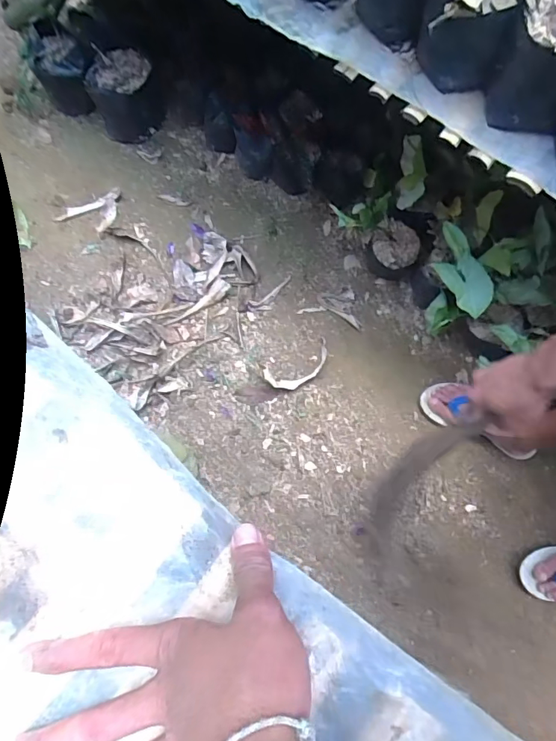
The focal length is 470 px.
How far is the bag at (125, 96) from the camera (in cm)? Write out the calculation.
Opposite edges: (106, 52), (148, 139)
Real size ≈ 26.1 cm
Size in the image = √((148 - 106)² + (139 - 52)²) = 97 px
Depth = focal length · real size / size in the image = 470 · 26.1 / 97 = 126.5 cm
